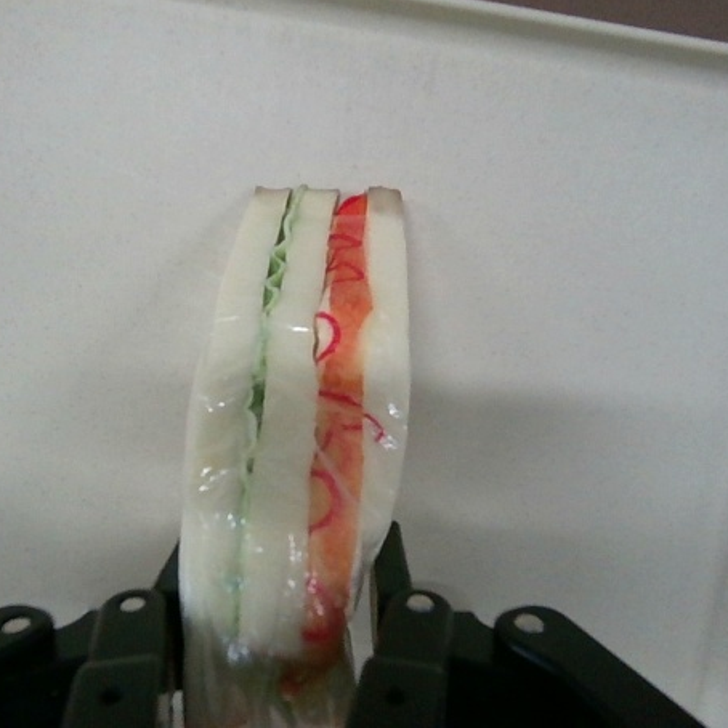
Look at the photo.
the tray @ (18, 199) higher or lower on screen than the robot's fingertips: higher
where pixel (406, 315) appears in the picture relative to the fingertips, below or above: above
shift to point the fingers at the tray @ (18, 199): 9.0 centimetres left and 9.4 centimetres up
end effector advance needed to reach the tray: 4.8 centimetres
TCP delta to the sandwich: 0.3 centimetres right, 4.1 centimetres up and 2.5 centimetres back
